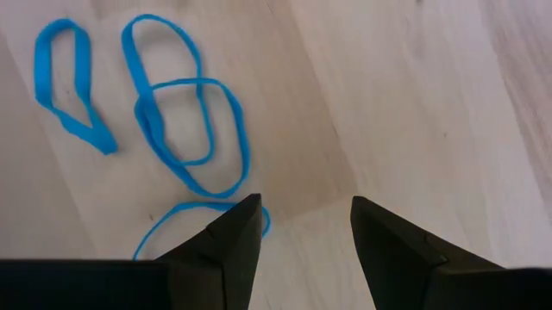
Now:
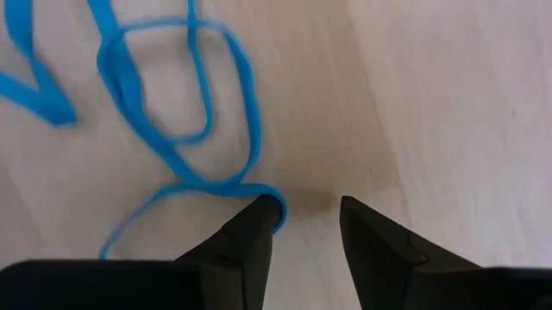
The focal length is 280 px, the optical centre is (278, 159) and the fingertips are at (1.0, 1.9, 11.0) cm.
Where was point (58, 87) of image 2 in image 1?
[106, 126]
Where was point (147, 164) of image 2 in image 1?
[167, 182]
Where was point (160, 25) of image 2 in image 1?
[178, 83]
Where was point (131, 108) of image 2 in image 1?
[156, 141]
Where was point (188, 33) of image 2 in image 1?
[197, 88]
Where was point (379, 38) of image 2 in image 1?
[337, 85]
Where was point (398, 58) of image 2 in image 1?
[352, 99]
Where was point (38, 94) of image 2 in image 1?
[93, 132]
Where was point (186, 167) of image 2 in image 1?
[195, 182]
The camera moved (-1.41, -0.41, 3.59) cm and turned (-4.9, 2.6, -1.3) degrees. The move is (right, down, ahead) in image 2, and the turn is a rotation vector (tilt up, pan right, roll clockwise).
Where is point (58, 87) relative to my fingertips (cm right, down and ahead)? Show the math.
In image 1: (106, 126)
Lens distortion: small
With the camera's turn undone = (106, 126) rotated by (4.9, -2.6, 1.3) degrees = (86, 96)
Shift in x = 86 - 58 = 28 px
Pixels from centre = 86 - 278 = -192 px
Depth = (focal length * move right - pixels from centre * move ahead) / shift = (280 * (-1.41) - (-192) * 3.59) / 28 = (-394.8 - (-689.28)) / 28 = 294.48 / 28 = 10.5 cm
Right of the camera ~ -8.4 cm
Down from the camera ~ -2.7 cm
Offset = (right, down, depth) - fingertips = (-8.4, -2.7, 10.5) - (1.0, 1.9, 11.0) = (-9.4, -4.6, -0.5) cm
Between the fingers? no
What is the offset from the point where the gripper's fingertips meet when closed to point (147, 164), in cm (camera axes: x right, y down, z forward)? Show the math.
In image 1: (167, 182)
Lens distortion: small
With the camera's turn undone = (167, 182) rotated by (4.9, -2.6, 1.3) degrees = (152, 156)
Shift in y = 156 - 164 = -8 px, too small to triangulate
Depth by eye ~ 10.6 cm
Right of the camera = (x - centre x) * depth / focal length = (147 - 278) * 10.6 / 280 = -5.0 cm
Down from the camera = (y - centre y) * depth / focal length = (164 - 159) * 10.6 / 280 = 0.2 cm
Offset = (right, down, depth) - fingertips = (-5.0, 0.2, 10.6) - (1.0, 1.9, 11.0) = (-6.0, -1.7, -0.4) cm
Between the fingers? no
